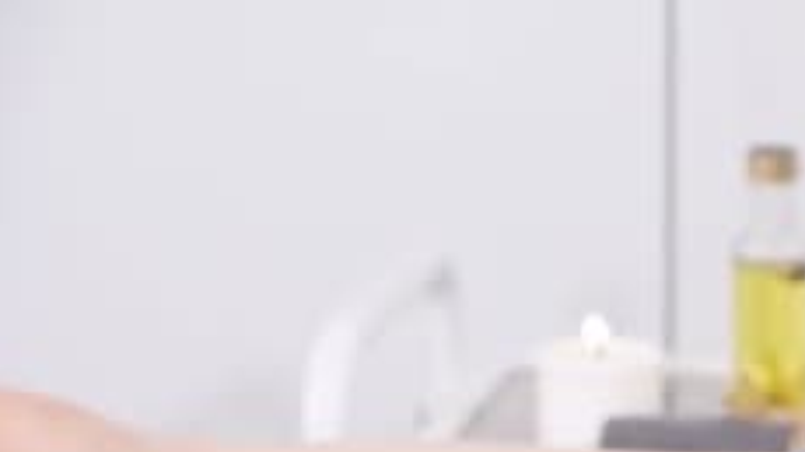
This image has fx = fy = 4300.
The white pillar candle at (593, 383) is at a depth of 1.96 m.
